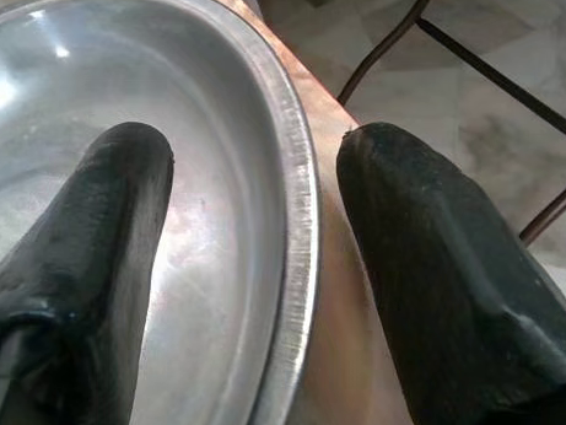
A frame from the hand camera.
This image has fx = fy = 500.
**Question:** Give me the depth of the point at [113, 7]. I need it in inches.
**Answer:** 5.7 in.

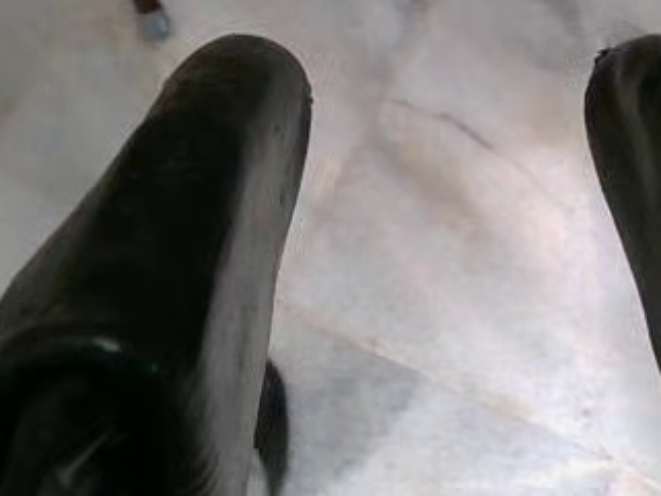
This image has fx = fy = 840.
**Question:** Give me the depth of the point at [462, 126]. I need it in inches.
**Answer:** 27.0 in.

